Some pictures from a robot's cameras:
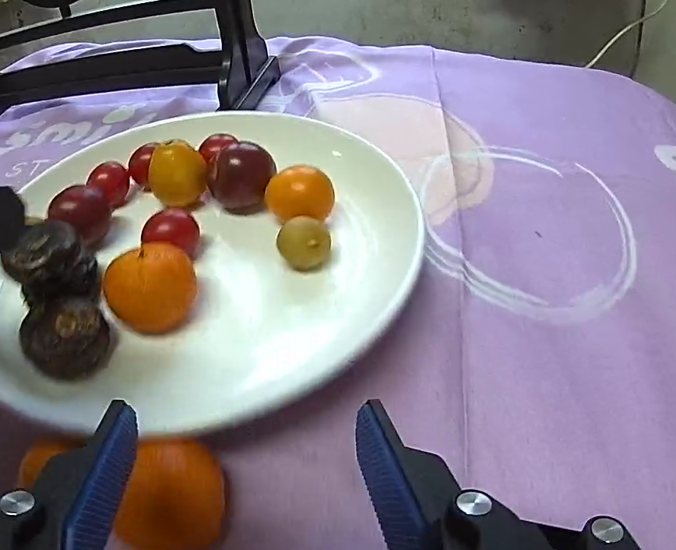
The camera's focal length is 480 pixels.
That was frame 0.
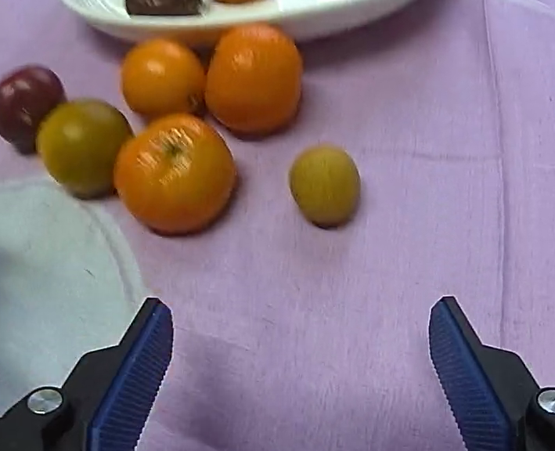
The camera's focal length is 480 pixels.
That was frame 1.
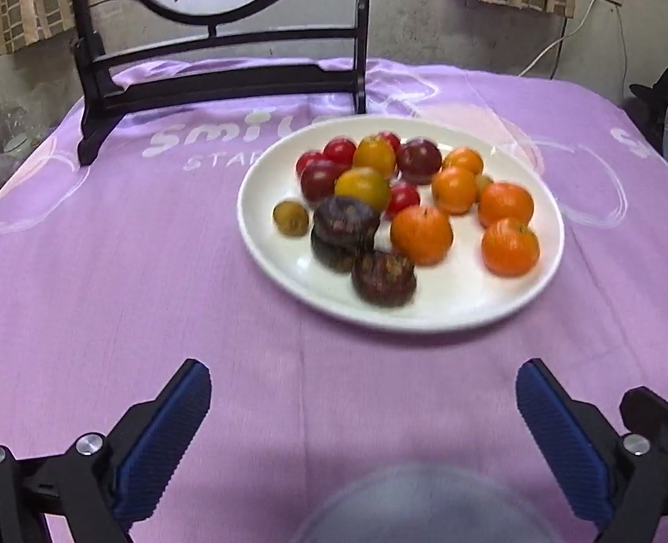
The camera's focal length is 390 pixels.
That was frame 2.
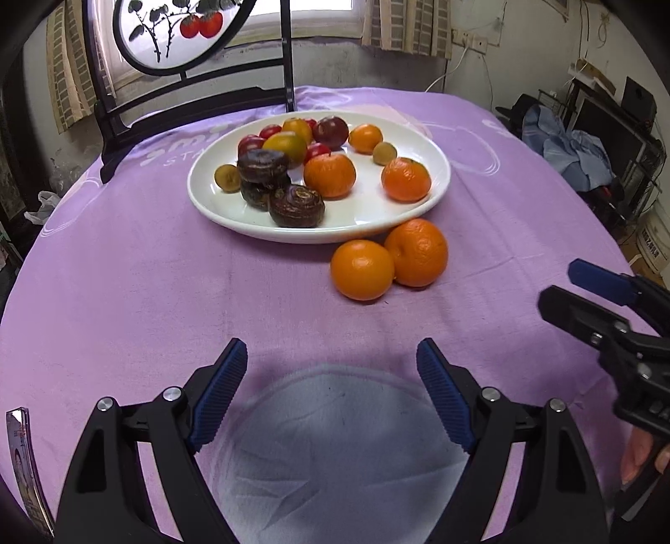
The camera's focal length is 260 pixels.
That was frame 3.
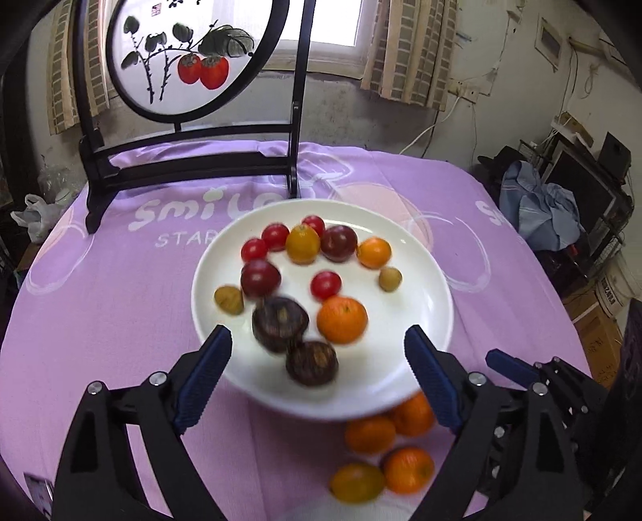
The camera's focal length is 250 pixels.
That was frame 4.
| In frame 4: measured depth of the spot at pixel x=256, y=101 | 76.2 centimeters |
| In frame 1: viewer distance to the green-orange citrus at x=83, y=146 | 17.1 centimeters |
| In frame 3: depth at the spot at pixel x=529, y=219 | 21.6 centimeters |
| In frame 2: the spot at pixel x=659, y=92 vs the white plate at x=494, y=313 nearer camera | the white plate at x=494, y=313 |
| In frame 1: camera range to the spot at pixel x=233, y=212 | 18.1 centimeters |
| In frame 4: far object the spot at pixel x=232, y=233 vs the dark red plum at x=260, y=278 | the spot at pixel x=232, y=233 |
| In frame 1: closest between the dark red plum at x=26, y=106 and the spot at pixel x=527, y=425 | the spot at pixel x=527, y=425 |
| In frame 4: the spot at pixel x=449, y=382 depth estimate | 7.0 centimeters |
